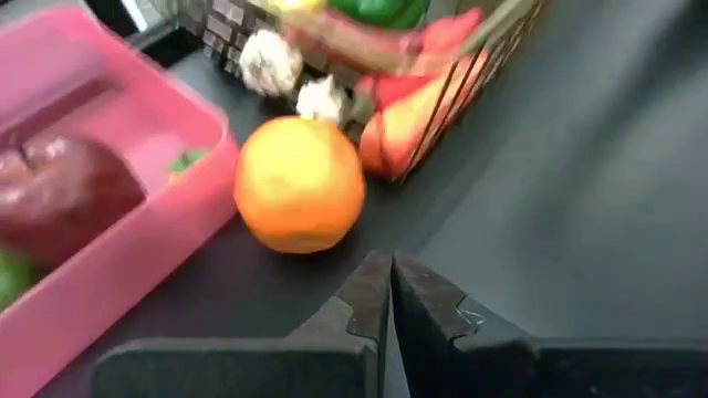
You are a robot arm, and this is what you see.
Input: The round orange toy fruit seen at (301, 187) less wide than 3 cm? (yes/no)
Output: No.
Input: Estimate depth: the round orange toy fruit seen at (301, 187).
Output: 0.169 m.
